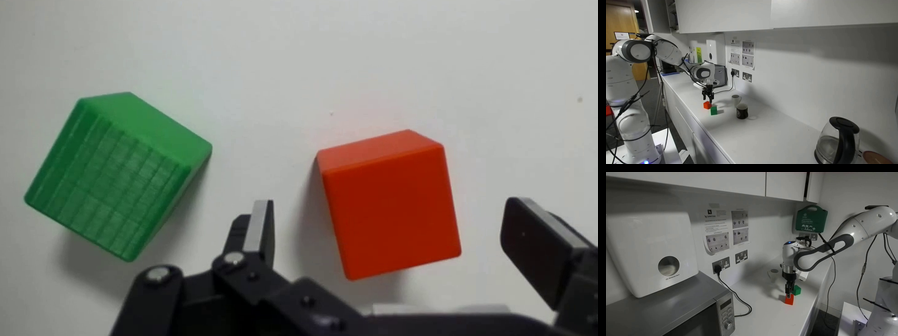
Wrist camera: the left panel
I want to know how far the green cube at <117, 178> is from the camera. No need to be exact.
around 16 cm
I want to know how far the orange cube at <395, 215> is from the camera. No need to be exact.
around 17 cm
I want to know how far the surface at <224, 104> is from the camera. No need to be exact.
around 21 cm
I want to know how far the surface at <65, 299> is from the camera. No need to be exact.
around 23 cm
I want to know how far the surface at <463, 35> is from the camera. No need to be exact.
around 20 cm
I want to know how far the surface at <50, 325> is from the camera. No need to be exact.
around 23 cm
